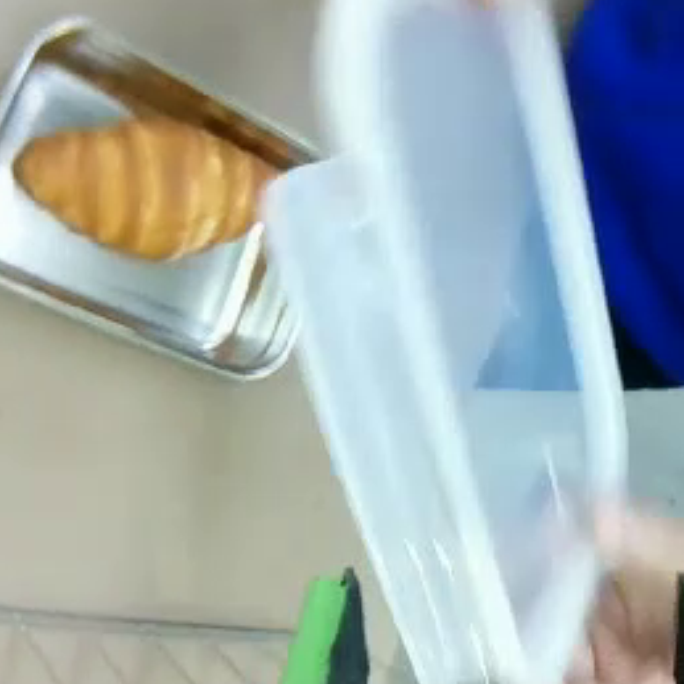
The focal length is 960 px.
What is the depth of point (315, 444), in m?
0.572
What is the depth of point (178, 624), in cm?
51.2
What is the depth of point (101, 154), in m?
0.435
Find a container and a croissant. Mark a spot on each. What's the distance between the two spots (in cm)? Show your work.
Container: at (207, 307), depth ~ 51.7 cm
Croissant: at (154, 188), depth ~ 44.6 cm
Offset in the image plane ~ 5.7 cm
Depth offset = 51.7 - 44.6 = 7.1 cm
Total distance = sqrt(offset in the image plane**2 + depth offset**2) = sqrt(5.7**2 + 7.1**2) = 9.1 cm
